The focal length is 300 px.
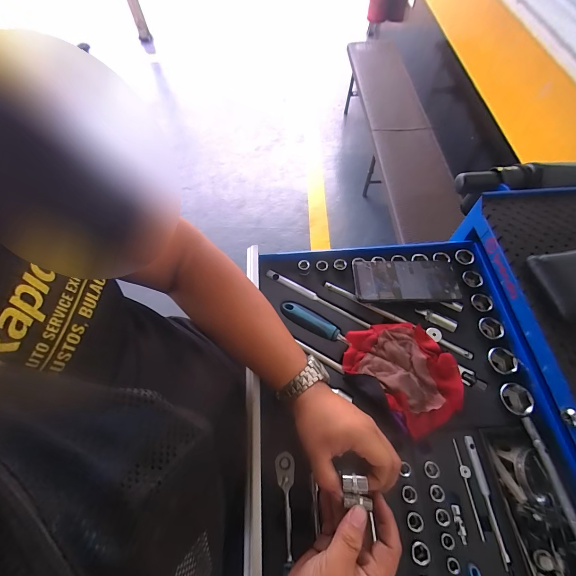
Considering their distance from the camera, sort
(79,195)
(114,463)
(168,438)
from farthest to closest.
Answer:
1. (79,195)
2. (168,438)
3. (114,463)

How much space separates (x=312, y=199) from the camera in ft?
6.17

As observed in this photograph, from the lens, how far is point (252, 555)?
0.31 m

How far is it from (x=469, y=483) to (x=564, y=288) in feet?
0.90

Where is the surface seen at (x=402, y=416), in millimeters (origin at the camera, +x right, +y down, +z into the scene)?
(153, 171, 395)

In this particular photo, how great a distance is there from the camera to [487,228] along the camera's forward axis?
0.47m

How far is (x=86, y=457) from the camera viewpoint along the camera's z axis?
0.15m

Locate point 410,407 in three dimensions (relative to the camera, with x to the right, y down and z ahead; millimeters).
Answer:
(166, 163, 403)

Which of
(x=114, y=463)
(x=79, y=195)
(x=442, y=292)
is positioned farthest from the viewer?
(x=442, y=292)

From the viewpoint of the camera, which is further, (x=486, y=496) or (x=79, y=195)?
(x=486, y=496)

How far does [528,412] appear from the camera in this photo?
0.39 meters

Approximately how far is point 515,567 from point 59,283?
0.53 meters

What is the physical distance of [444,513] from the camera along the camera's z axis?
1.147ft

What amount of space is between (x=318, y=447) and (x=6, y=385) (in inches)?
10.65

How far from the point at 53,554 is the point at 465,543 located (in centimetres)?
41.2

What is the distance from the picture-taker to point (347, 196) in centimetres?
178.9

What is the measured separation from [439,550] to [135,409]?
1.238 ft

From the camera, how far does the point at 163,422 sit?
18.1 cm

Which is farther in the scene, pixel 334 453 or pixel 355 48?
pixel 355 48

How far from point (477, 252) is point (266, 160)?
71.09 inches

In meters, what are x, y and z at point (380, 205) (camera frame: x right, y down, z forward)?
(0.530, -0.474, 1.691)

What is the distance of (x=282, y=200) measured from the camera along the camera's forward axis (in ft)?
5.92
